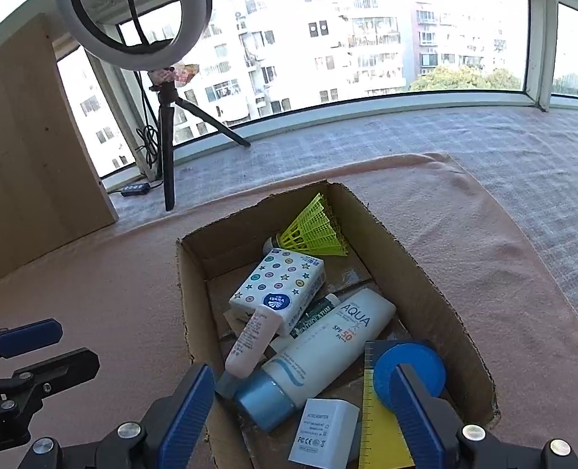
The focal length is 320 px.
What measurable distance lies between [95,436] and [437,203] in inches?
18.05

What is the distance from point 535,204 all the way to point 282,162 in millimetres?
382

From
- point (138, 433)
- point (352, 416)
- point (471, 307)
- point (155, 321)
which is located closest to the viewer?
point (138, 433)

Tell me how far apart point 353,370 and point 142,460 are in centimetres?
19.4

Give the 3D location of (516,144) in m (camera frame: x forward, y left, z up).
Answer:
(0.450, -0.398, 0.180)

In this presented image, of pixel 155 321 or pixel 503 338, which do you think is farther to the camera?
pixel 155 321

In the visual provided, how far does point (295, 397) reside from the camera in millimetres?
198

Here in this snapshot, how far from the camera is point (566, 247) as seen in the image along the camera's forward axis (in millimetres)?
272

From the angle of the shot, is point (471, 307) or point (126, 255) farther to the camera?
point (126, 255)

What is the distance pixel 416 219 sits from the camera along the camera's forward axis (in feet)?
1.130

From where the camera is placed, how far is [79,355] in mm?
140

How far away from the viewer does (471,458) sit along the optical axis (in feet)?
0.175

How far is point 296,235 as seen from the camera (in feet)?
0.990

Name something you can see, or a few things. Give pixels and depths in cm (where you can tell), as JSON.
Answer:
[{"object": "white AQUA sunscreen tube", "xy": [327, 345], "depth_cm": 22.1}, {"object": "white tissue pack", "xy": [277, 285], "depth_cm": 25.9}, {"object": "white plug adapter", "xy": [325, 434], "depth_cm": 16.5}, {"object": "cardboard box", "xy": [448, 298]}, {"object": "round blue lid", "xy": [422, 370]}, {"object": "yellow card", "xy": [380, 437], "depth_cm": 16.8}]

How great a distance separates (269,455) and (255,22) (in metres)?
0.629

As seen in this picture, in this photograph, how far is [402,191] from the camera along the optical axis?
0.386 meters

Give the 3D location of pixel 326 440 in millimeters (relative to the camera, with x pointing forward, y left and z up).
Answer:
(161, -22, -122)

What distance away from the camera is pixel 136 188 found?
1.799 ft
